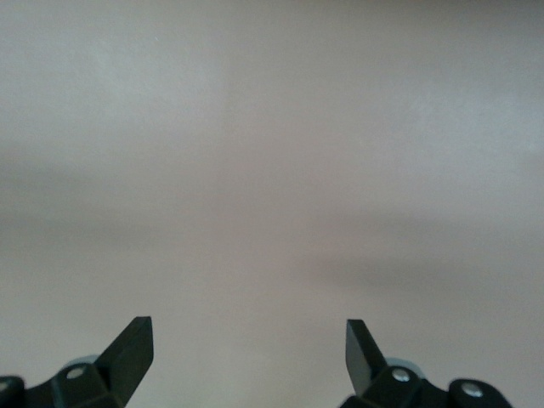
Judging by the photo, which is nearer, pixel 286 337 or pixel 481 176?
pixel 481 176

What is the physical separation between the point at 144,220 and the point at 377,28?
459 mm

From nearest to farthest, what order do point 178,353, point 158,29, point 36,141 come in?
point 158,29 → point 36,141 → point 178,353

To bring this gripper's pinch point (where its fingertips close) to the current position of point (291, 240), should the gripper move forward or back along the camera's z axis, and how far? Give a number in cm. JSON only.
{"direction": "forward", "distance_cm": 37.5}

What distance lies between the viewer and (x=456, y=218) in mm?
528

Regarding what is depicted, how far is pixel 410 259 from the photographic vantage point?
1.785 feet

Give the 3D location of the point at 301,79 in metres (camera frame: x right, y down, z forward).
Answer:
(0.040, -0.186, 0.485)

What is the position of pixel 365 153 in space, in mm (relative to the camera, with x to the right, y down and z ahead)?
(142, -80, 508)

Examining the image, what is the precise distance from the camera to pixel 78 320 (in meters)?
0.570

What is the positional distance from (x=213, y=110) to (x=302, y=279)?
30.6 centimetres

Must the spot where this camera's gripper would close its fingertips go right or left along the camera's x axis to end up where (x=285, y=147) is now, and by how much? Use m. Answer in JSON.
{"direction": "right", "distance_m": 0.028}

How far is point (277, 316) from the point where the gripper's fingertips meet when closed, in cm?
42.4

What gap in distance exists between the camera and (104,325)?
57.2 centimetres

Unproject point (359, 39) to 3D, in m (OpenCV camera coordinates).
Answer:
(0.124, -0.240, 0.472)

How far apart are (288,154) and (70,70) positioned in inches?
13.66

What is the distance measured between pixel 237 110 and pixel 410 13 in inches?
11.11

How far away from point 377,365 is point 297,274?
1.447ft

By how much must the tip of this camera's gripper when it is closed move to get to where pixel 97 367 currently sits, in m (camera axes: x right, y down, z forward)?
(-0.050, -0.003, -0.051)

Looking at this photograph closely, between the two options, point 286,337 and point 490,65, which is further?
point 286,337

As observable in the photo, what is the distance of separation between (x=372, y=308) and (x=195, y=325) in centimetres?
30.8

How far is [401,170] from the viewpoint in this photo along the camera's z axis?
51.3cm

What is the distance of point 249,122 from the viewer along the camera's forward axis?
19.63 inches

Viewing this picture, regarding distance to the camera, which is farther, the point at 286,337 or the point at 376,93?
the point at 286,337

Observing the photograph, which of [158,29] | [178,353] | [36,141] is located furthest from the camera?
[178,353]

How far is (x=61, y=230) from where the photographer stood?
0.535 metres

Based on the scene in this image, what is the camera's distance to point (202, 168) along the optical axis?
0.514 meters

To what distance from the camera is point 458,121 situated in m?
0.496
